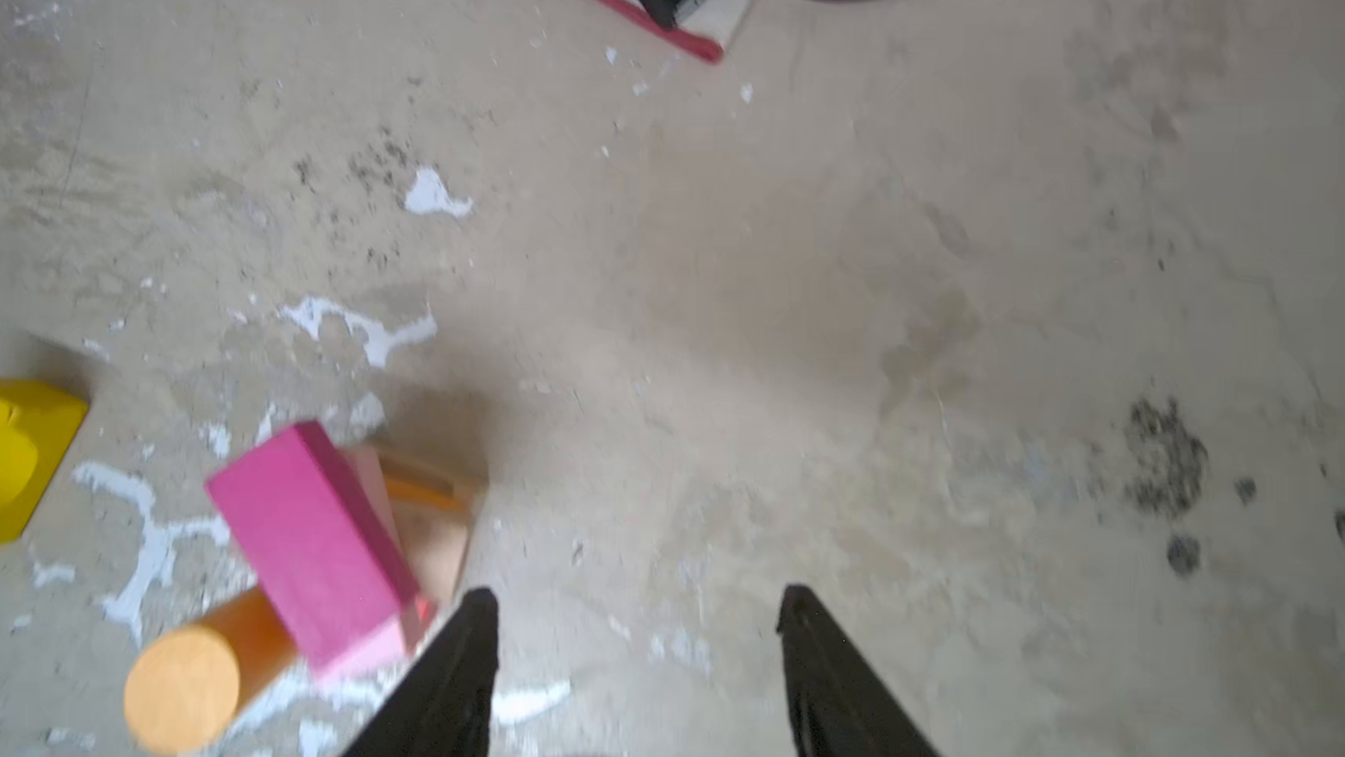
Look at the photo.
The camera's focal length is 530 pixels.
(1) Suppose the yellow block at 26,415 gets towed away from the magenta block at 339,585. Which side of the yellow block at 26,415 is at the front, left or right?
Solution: left
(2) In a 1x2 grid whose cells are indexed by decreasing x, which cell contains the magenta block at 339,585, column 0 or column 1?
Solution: column 1
